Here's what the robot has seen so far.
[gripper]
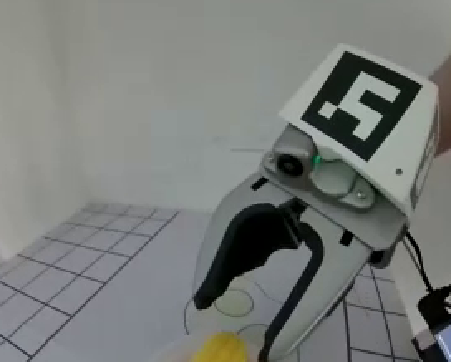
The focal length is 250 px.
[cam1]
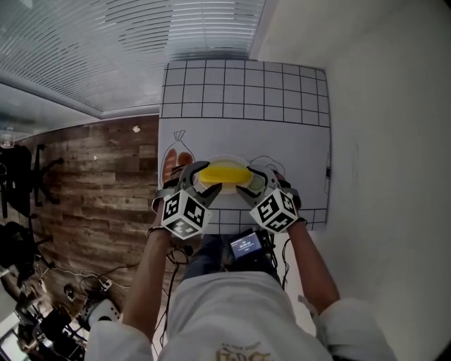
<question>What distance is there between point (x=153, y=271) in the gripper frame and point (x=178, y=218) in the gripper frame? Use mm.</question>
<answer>173 millimeters</answer>
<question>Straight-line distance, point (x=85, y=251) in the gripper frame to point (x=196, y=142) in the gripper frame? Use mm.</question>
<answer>277 millimeters</answer>
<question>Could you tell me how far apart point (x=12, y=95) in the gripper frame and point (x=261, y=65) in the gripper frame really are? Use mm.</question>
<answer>418 millimeters</answer>
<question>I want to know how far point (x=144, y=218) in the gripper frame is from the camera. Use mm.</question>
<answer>472 millimeters</answer>
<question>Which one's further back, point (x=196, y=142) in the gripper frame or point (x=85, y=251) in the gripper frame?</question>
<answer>point (x=196, y=142) in the gripper frame</answer>
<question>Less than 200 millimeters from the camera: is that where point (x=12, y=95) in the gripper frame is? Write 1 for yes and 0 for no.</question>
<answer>0</answer>
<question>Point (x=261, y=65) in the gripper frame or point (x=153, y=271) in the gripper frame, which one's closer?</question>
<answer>point (x=153, y=271) in the gripper frame</answer>
